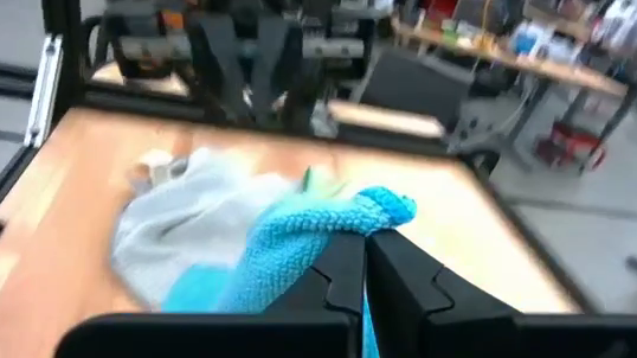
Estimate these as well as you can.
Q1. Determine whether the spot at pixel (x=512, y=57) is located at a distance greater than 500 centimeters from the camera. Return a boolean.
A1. false

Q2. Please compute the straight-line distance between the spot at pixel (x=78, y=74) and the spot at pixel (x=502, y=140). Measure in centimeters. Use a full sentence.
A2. The straight-line distance between the spot at pixel (x=78, y=74) and the spot at pixel (x=502, y=140) is 324.3 centimeters.

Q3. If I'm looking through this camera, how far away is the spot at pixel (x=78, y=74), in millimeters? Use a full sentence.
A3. The distance from the camera to the spot at pixel (x=78, y=74) is 558 millimeters.

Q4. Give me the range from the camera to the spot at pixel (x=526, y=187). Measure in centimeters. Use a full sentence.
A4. The depth of the spot at pixel (x=526, y=187) is 267.4 centimeters.

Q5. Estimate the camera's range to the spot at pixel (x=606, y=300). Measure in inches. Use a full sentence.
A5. The camera is separated from the spot at pixel (x=606, y=300) by 75.9 inches.

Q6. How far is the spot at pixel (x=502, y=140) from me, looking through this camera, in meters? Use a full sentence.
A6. From the viewpoint of this photo, the spot at pixel (x=502, y=140) is 3.183 meters away.

